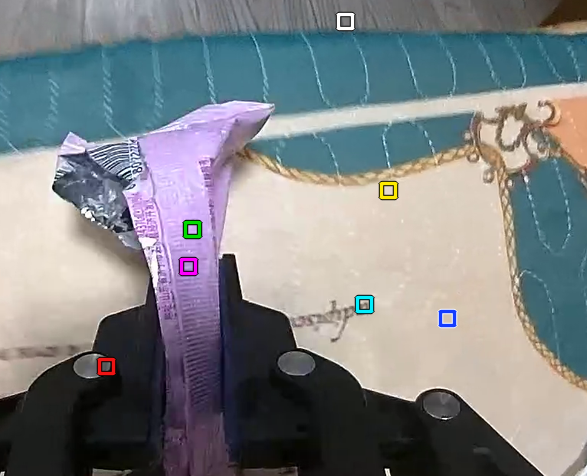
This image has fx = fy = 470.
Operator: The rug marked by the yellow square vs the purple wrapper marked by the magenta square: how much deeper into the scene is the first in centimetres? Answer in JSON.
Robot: {"answer_cm": 6.9}
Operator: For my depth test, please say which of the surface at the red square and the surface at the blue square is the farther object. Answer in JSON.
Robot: {"answer": "surface at the blue square"}
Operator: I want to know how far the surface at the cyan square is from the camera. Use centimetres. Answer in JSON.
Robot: {"answer_cm": 15.8}
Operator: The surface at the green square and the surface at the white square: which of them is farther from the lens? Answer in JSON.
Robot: {"answer": "surface at the white square"}
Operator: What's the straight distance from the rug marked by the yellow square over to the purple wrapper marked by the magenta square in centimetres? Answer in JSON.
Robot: {"answer_cm": 9.1}
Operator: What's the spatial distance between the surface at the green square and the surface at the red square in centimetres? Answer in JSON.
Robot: {"answer_cm": 3.6}
